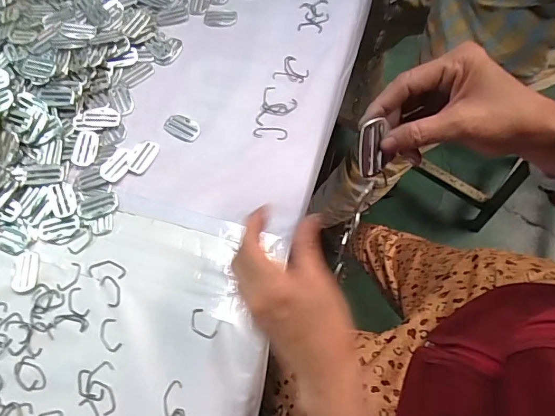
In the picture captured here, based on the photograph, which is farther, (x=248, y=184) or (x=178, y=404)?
(x=248, y=184)

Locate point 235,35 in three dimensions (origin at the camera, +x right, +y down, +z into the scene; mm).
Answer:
(-59, -239, 570)

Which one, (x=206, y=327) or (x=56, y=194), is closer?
(x=206, y=327)

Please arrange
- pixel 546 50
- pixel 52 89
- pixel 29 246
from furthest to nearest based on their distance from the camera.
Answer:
pixel 546 50
pixel 52 89
pixel 29 246

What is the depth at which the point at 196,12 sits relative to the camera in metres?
0.590

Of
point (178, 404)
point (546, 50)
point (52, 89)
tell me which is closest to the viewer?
point (178, 404)

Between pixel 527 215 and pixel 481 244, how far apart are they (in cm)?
16.0

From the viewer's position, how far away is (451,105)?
0.952 feet

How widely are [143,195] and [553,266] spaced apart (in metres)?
0.492

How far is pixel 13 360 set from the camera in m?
0.415

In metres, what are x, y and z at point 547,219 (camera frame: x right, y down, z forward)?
(0.789, 0.035, 1.253)

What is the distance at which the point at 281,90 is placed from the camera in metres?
0.530

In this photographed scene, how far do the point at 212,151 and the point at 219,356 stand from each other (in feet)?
0.775

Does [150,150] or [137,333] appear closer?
[137,333]

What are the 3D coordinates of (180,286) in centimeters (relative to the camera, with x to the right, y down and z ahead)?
(-10.4, 8.4, 43.8)

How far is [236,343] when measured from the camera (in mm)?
411

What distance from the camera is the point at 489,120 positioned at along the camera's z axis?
280 millimetres

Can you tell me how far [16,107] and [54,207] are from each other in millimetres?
144

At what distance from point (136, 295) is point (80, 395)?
0.108 m

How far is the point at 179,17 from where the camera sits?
0.586m

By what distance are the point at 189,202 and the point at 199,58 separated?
0.691 feet

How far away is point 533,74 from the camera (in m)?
0.659

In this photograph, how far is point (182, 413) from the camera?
391 mm
